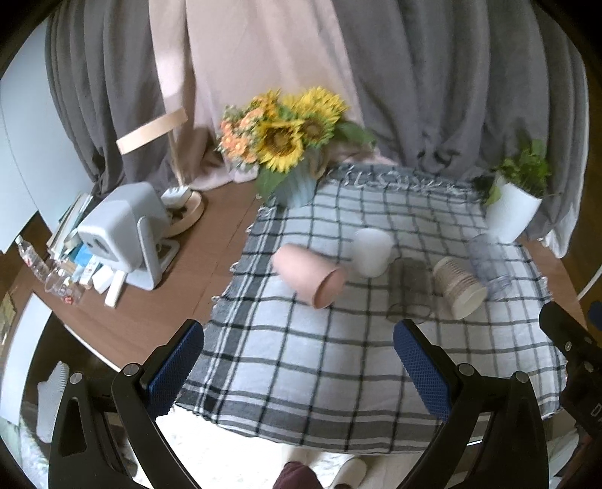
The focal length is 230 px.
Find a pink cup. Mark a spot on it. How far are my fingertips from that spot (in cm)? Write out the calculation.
Where the fingertips would meet: pixel (297, 315), depth ≈ 13.1 cm
Pink cup: pixel (310, 275), depth ≈ 32.1 cm
Ahead = object depth − fingertip depth = 32.1 − 13.1 = 19.0 cm
Right of the fingertips ≈ 1.7 cm
Down from the fingertips ≈ -0.7 cm
Straight-line distance = √(ahead² + right² + down²) = √(19.0² + 1.7² + (-0.7)²) = 19.1 cm
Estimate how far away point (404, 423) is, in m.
0.22
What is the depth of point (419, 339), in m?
0.08
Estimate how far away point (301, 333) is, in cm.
32.9
